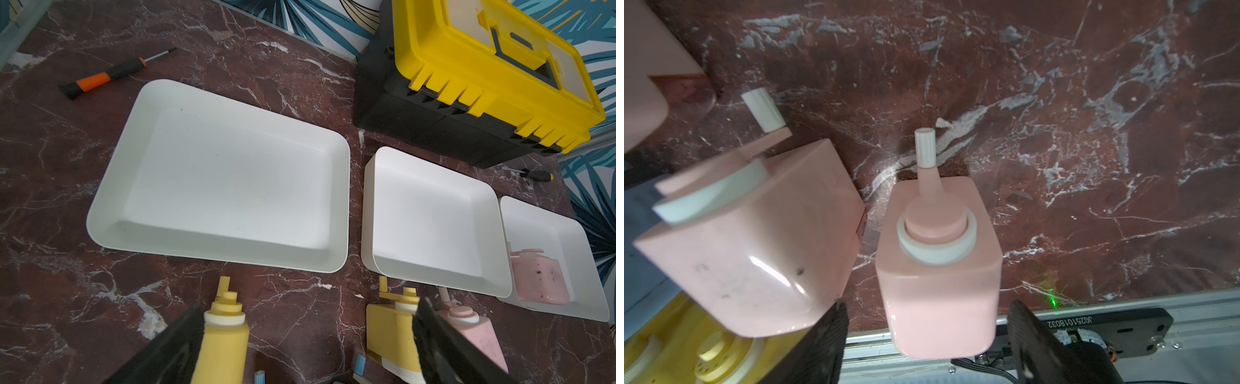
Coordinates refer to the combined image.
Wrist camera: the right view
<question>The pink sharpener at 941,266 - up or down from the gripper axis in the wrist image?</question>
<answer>Up.</answer>
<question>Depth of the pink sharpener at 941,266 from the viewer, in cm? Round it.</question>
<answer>8 cm.</answer>
